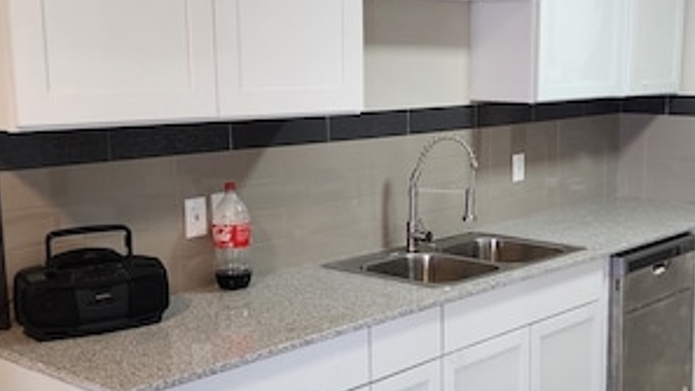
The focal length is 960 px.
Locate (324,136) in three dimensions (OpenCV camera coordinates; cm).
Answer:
(-7, -19, 316)

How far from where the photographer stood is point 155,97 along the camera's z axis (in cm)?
236

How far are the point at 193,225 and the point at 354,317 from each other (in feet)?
1.98

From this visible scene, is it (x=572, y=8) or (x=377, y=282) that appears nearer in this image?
(x=377, y=282)

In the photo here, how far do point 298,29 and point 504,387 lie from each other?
1.29 meters

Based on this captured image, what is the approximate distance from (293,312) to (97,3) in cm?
91

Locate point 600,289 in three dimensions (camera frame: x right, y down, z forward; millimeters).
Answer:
(908, 337, 3368)

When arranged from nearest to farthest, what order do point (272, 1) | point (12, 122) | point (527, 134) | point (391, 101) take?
point (12, 122) → point (272, 1) → point (391, 101) → point (527, 134)

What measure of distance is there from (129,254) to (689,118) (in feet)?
9.14

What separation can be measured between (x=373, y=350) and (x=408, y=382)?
0.19m

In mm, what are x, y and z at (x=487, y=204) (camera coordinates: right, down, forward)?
(568, 38, 3844)

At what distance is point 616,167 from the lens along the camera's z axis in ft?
15.0

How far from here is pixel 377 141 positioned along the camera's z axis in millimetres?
3346

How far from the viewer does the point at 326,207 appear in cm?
319

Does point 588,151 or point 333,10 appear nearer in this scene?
point 333,10

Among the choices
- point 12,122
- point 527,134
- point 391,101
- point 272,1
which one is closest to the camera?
point 12,122

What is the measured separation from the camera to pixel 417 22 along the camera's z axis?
342 cm

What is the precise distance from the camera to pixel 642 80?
400 cm

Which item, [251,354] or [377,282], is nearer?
[251,354]

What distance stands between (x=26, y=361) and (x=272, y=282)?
2.82 feet

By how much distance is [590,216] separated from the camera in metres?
4.03

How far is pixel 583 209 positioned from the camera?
4.21 meters

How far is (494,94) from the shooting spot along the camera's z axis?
359 cm
